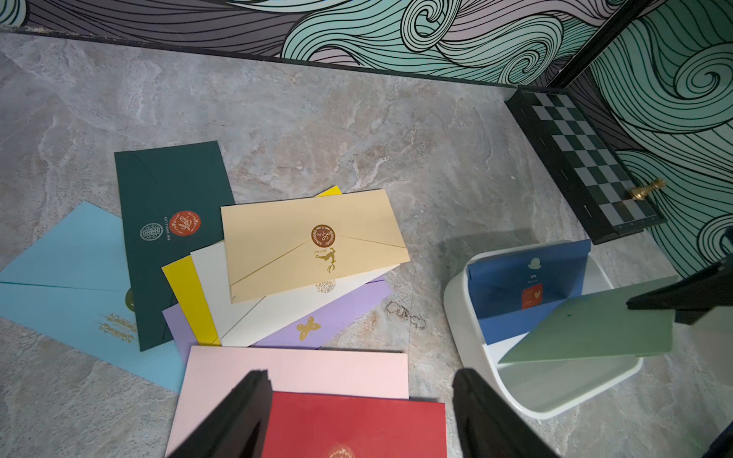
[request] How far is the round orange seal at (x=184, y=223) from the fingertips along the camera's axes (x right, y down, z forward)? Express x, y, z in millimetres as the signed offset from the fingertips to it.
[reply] [-200, -61, 195]
